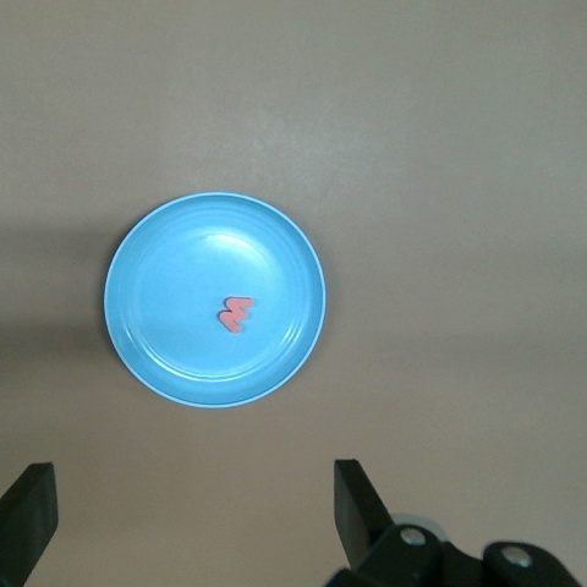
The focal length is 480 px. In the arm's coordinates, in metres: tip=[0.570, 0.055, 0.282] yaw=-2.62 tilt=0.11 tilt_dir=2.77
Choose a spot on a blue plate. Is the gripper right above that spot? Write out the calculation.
Blue plate: at (215, 286)
Spot straight below the gripper: (192, 301)
Gap right in the picture ≈ 0.022 m
Gap up in the picture ≈ 0.013 m
Picture right, in the arm's axes = (cos(yaw), sin(yaw)) = (cos(-2.62), sin(-2.62)) = (-0.867, -0.498)
Picture up, in the arm's axes = (-sin(yaw), cos(yaw)) = (0.498, -0.867)
Move = gap right * picture right + gap up * picture up = 0.022 * (-0.867, -0.498) + 0.013 * (0.498, -0.867) = (-0.013, -0.022) m
Goal = tip + move = (0.570, 0.055) + (-0.013, -0.022) = (0.557, 0.033) m
Length of the move = sqrt((-0.013)^2 + (-0.022)^2) = 0.026 m
Lined up (within 0.02 m)? 0.026 >= 0.02, so no
